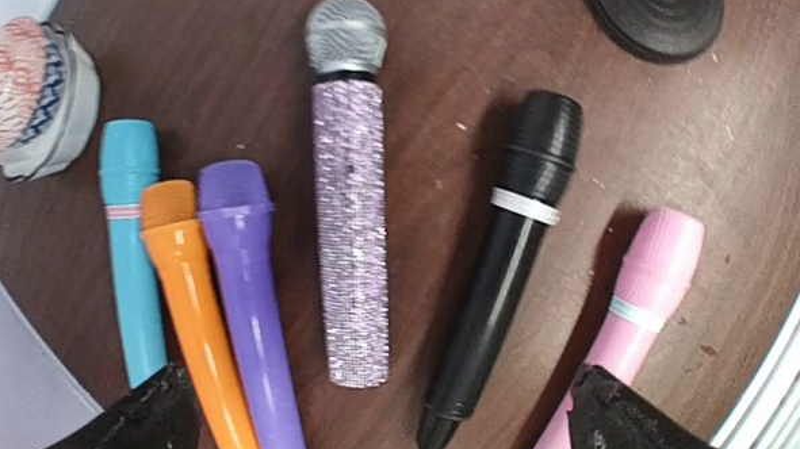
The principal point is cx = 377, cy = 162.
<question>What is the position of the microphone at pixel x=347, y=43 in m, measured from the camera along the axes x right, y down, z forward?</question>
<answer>-0.019, -0.069, 0.258</answer>
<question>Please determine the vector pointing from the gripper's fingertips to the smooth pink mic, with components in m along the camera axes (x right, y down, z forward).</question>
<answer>0.156, 0.003, 0.126</answer>
